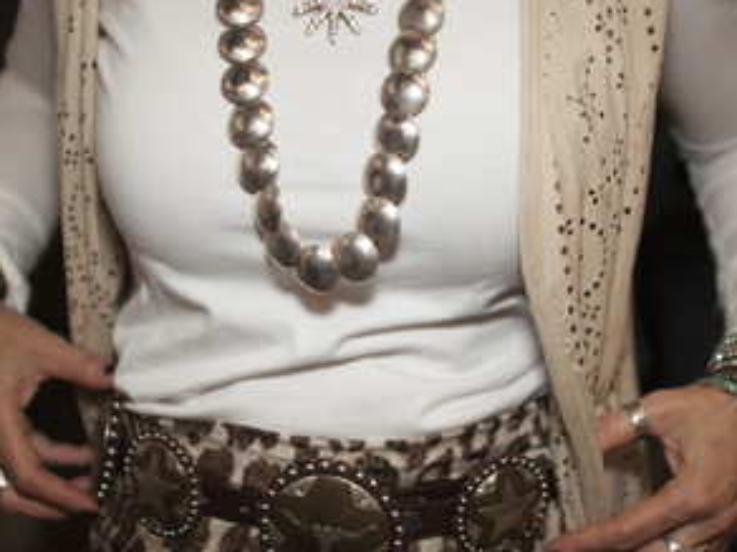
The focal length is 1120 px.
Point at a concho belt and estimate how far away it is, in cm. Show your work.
Pixel: (326, 507)
Opposite edges: (99, 487), (538, 528)
Apparent size = √((538 - 99)² + (528 - 487)²) = 441 px
Physical size ≈ 27.8 cm
Depth = focal length · physical size / apparent size = 1120 · 27.8 / 441 = 70.6 cm
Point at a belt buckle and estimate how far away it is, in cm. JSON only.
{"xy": [331, 528], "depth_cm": 69.1}
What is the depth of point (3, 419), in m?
0.814
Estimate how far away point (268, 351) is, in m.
0.721
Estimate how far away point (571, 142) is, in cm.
69.1
